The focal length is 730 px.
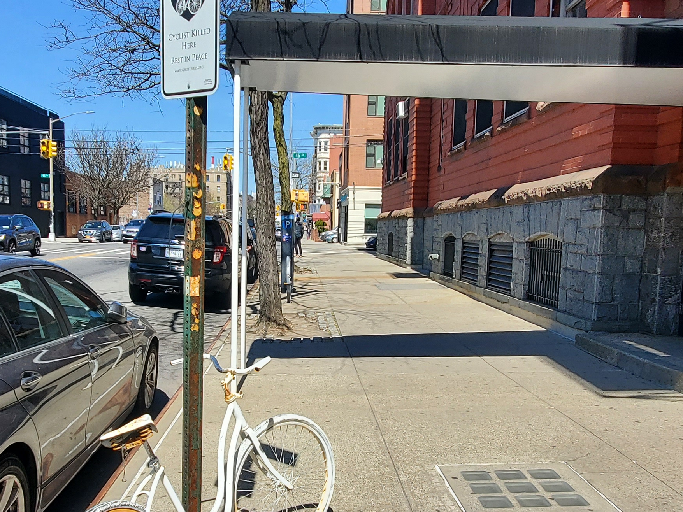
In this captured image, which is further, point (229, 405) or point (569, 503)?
point (569, 503)

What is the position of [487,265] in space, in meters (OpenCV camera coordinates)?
(2.72, 0.23, 14.32)

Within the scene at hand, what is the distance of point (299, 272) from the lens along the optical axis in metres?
23.6

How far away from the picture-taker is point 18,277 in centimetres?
380

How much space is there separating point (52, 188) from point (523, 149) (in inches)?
2029

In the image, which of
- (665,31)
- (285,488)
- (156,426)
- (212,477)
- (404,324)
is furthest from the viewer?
(404,324)

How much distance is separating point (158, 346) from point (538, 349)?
4627 mm

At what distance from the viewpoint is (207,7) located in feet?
9.80

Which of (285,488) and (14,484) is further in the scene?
(285,488)

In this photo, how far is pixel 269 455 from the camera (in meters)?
3.92

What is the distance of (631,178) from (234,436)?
7099 millimetres

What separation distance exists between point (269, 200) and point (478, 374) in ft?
15.0

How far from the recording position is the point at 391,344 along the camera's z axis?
923cm

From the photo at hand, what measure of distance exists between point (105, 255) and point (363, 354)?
2459 centimetres

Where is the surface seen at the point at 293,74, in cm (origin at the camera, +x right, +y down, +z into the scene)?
(-52, -179, 738)

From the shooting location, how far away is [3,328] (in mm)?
3337

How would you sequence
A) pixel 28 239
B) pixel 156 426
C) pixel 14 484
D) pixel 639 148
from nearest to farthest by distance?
pixel 14 484 → pixel 156 426 → pixel 639 148 → pixel 28 239

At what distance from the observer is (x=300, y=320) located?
37.7 ft

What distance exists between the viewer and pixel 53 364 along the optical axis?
351 centimetres

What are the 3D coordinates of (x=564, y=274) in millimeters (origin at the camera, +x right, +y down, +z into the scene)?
(2938, 274, 10157)

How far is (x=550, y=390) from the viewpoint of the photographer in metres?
6.75

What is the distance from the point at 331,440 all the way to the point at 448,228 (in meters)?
13.0
